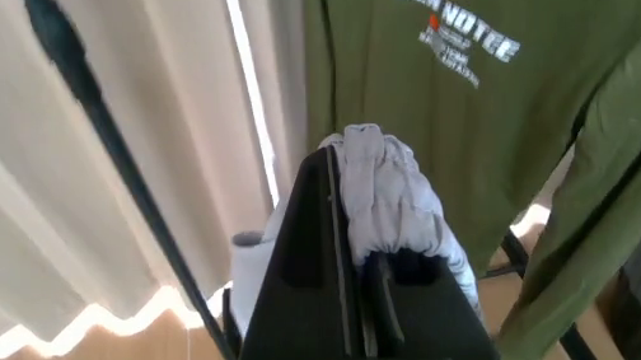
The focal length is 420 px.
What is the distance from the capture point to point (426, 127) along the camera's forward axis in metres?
0.485

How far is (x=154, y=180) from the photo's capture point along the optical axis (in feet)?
2.289

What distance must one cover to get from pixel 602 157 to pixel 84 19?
0.559 metres

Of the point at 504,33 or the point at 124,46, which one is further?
the point at 124,46

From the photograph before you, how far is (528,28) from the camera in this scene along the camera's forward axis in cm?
32.8

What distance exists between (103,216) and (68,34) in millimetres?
514

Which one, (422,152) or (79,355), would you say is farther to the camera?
(79,355)

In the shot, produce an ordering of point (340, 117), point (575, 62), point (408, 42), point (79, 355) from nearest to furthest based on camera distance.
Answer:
point (575, 62) → point (408, 42) → point (340, 117) → point (79, 355)

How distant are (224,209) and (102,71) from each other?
1.180 ft

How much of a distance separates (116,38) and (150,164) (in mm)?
218

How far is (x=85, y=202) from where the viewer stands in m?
0.713

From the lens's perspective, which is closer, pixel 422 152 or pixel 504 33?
pixel 504 33

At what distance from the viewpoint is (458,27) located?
0.380 m

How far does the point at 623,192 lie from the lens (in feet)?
1.094

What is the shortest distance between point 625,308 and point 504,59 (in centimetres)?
78.5

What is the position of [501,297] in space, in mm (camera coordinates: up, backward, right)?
(-280, -996, 431)

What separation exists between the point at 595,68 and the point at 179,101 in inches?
21.11

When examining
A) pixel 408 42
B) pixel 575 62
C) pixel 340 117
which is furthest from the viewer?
pixel 340 117

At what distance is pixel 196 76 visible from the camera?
0.589 meters

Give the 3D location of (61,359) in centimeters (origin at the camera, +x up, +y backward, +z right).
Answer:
(-41.6, -93.5, -60.1)

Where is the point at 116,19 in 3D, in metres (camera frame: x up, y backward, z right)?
(0.203, -0.513, -0.259)

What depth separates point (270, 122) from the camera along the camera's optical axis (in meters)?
0.638

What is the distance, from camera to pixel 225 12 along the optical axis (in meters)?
0.502
